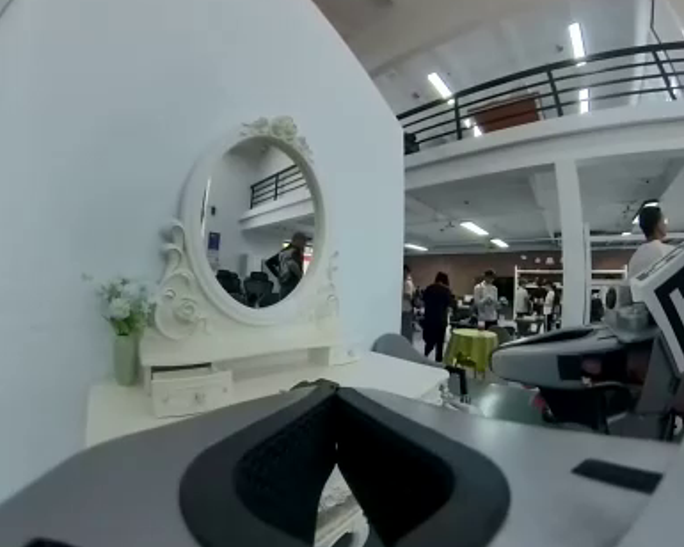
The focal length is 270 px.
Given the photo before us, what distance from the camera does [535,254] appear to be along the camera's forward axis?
5.394 metres

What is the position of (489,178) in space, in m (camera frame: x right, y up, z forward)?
(1.858, 1.178, 3.021)

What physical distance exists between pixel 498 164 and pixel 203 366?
3.406 metres

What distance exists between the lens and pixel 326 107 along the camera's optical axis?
3.524ft

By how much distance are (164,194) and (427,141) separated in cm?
383.2

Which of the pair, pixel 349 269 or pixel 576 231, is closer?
pixel 349 269

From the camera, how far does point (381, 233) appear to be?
1.364 m

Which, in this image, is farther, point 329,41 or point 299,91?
point 329,41

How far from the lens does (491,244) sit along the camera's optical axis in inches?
226.38

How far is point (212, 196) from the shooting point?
0.735 m

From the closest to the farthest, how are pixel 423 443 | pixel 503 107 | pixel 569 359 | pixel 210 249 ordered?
pixel 423 443, pixel 569 359, pixel 210 249, pixel 503 107

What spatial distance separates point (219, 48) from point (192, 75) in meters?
0.167

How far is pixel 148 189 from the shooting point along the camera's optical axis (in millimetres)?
617

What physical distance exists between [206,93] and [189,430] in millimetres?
969

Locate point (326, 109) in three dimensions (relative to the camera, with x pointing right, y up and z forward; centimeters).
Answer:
(-6.9, 73.3, 107.4)

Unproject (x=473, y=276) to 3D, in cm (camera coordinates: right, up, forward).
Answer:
(305.9, -8.1, 592.2)

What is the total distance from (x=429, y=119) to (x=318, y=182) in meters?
3.529

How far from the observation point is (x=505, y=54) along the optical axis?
9.763ft

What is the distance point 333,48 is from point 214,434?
1579mm

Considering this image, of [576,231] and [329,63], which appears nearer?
[329,63]

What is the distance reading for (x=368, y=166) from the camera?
129.1 centimetres

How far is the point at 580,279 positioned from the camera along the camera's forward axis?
211.4cm

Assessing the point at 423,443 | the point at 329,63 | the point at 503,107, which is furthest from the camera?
the point at 503,107
